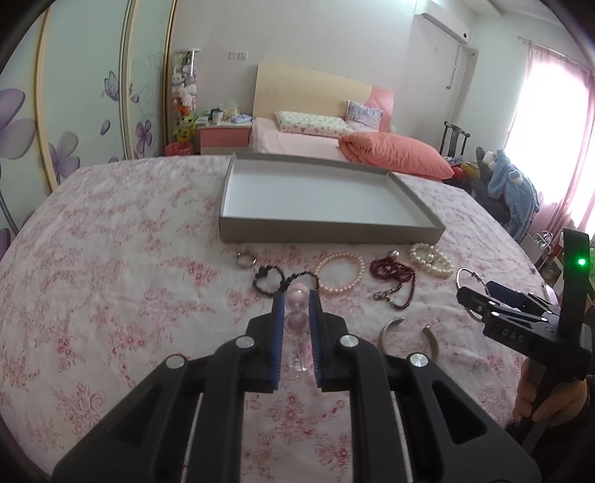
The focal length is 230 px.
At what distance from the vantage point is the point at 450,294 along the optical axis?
24.7 cm

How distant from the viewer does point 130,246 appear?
222 mm

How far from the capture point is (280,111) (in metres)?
1.900

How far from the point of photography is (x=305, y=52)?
5.389 feet

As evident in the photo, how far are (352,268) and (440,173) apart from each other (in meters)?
1.440

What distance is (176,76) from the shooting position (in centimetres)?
138.3

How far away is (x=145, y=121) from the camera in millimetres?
1338

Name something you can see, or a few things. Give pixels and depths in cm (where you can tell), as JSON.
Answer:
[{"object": "pink pearl bracelet", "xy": [340, 273]}, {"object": "grey tray", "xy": [331, 232], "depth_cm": 27.0}, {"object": "metal cuff", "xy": [407, 336], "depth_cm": 19.5}, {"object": "black bead bracelet", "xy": [285, 281]}, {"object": "pink bead bracelet", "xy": [298, 297]}]

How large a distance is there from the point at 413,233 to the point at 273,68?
2.150 meters

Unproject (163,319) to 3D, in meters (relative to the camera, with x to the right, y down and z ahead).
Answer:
(-0.117, 0.068, 0.169)

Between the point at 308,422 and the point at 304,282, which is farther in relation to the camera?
the point at 304,282

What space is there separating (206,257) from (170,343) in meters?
0.104

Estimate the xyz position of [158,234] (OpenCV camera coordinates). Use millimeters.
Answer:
(-170, -10, 246)

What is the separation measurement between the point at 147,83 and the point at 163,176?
165.3 centimetres

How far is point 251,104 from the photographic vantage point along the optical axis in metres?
1.920

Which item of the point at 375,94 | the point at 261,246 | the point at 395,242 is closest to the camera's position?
the point at 261,246

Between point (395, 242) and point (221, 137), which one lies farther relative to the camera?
point (221, 137)

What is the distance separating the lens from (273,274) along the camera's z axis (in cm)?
23.4
